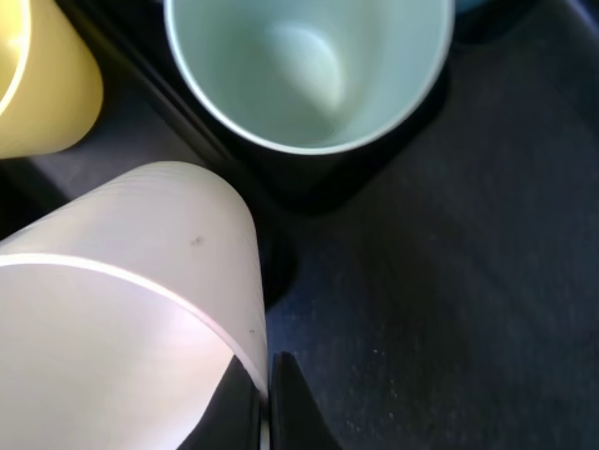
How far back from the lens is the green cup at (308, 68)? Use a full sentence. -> The green cup at (308, 68) appears at a camera distance of 0.186 meters.
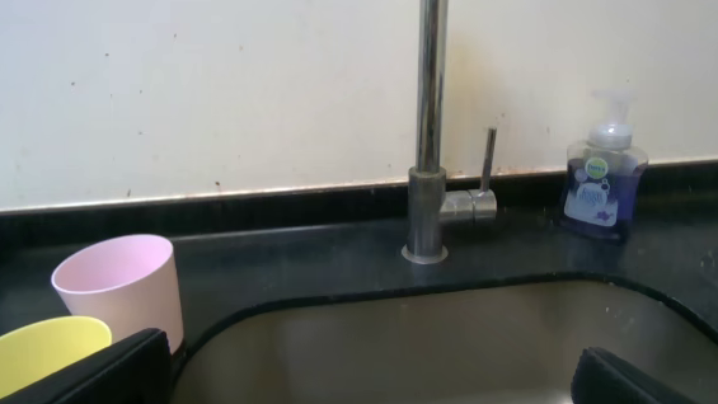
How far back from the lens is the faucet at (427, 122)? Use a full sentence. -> The faucet at (427, 122) appears at a camera distance of 0.342 meters.
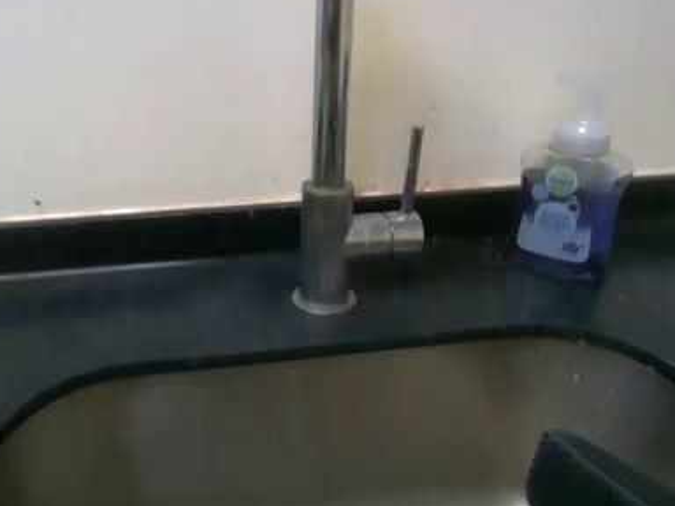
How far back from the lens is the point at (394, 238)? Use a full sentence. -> The point at (394, 238) appears at a camera distance of 0.388 meters.
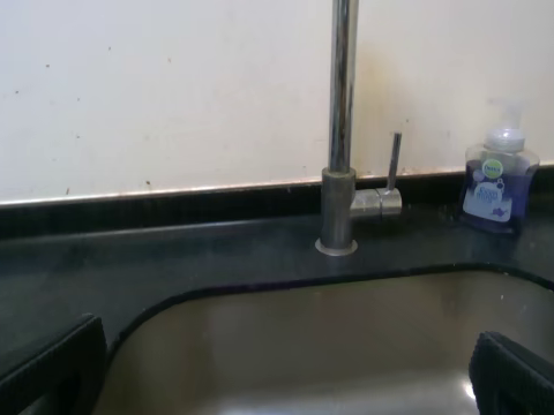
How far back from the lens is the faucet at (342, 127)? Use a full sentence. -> The faucet at (342, 127) appears at a camera distance of 0.340 meters.
